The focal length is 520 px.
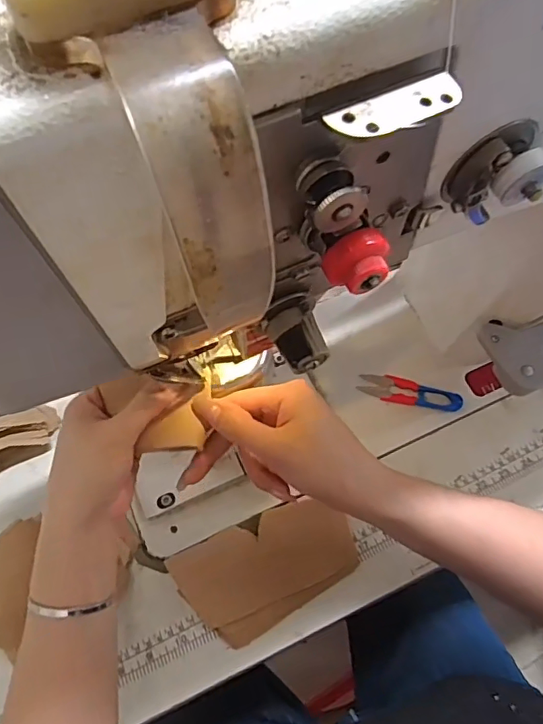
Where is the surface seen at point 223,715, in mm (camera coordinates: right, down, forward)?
(-48, 353, 519)

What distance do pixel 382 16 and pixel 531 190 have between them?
104 millimetres

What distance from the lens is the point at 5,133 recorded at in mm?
109

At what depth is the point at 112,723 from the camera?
34.8 centimetres

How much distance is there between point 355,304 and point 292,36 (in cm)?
47.3

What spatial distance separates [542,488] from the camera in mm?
489

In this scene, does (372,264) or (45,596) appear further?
(45,596)

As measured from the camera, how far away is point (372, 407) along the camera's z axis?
0.533 meters

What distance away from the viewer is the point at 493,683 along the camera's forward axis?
319 mm

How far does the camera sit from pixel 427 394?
528 millimetres

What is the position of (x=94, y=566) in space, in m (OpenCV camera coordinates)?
(-0.115, 0.133, 0.337)

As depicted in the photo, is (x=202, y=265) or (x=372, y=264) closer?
(x=202, y=265)

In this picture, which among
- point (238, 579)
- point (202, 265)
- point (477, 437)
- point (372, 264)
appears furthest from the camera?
point (477, 437)

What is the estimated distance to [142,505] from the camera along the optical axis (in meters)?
0.489

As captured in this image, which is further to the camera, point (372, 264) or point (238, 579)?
point (238, 579)

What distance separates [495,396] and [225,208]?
47.6cm

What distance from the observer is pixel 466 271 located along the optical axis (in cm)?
45.7

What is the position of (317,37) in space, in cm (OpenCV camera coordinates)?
(1.1, -7.6, 12.1)

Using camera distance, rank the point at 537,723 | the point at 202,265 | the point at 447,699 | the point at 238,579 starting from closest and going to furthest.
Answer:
the point at 202,265 → the point at 537,723 → the point at 447,699 → the point at 238,579

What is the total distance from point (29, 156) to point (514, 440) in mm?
507

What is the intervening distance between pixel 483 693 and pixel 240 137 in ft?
1.128

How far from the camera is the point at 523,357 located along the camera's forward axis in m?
0.443

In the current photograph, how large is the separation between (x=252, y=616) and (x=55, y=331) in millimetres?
363
